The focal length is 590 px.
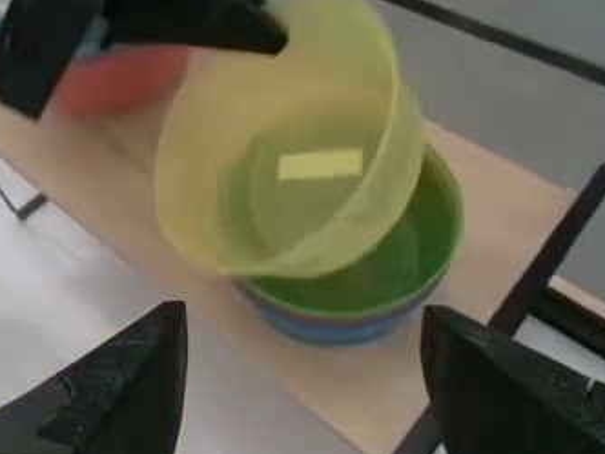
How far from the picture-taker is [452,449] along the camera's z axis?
3.72 inches

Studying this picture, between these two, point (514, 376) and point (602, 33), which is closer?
point (514, 376)

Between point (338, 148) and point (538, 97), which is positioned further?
point (538, 97)

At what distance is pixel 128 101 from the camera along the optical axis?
0.38m

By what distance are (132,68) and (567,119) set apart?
5.068 feet

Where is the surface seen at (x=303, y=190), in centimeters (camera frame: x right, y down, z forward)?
(0.0, -1.8, 28.6)

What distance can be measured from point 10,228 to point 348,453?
1.229ft

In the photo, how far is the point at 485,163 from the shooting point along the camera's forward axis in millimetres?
378

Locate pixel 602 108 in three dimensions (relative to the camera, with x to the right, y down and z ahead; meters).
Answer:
(0.815, -0.325, 1.672)

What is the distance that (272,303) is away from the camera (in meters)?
0.27

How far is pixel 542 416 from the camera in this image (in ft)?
0.23

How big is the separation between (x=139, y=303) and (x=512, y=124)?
4.541 feet

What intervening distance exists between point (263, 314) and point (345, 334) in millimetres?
51

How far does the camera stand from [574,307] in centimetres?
47.7

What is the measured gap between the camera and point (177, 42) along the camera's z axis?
9.88 inches

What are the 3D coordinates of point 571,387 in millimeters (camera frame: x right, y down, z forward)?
(33, 20, 74)

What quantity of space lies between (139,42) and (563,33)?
1.88 meters

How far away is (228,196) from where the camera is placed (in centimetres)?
29.7

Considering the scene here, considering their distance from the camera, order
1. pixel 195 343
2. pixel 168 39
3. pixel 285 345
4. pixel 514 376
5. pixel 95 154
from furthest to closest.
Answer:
pixel 195 343 > pixel 95 154 > pixel 285 345 > pixel 168 39 > pixel 514 376

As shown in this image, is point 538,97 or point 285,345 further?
point 538,97

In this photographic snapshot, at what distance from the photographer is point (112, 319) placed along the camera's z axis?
0.50 m

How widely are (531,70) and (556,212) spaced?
155.6cm

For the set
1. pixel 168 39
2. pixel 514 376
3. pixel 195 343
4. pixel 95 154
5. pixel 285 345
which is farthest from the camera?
pixel 195 343
